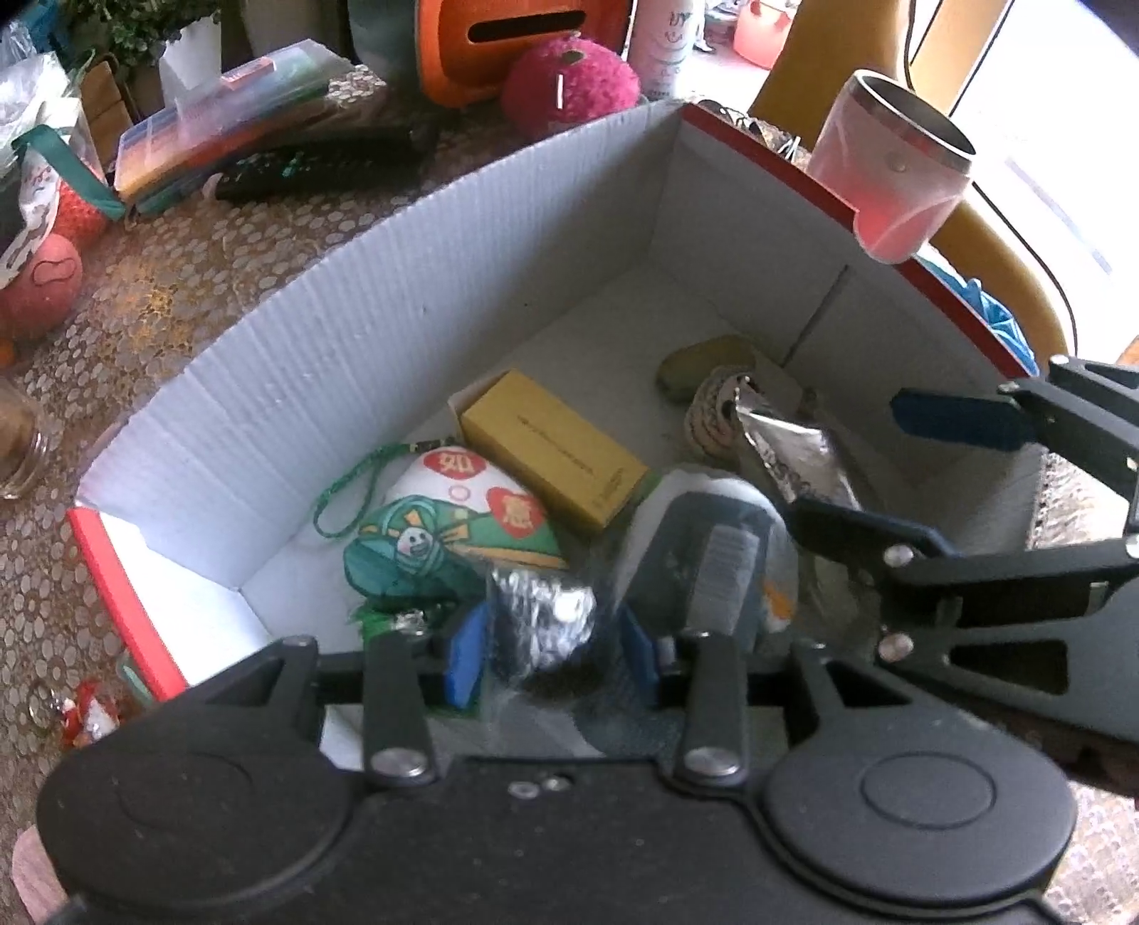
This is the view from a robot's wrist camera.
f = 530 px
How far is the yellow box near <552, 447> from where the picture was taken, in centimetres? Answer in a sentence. In this image, the depth of the yellow box near <552, 447> is roughly 19.9 cm.
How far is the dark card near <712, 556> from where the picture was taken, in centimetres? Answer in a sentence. In this image, the depth of the dark card near <712, 556> is roughly 14.6 cm.
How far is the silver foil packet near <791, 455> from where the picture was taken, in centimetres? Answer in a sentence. In this image, the depth of the silver foil packet near <791, 455> is roughly 17.3 cm.
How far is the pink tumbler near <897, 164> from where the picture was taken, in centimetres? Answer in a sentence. In this image, the depth of the pink tumbler near <897, 164> is roughly 18.8 cm.
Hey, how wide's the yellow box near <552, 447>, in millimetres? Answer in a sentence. The yellow box near <552, 447> measures 34 mm across.
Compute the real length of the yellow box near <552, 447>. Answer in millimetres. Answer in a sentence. The length of the yellow box near <552, 447> is about 71 mm.
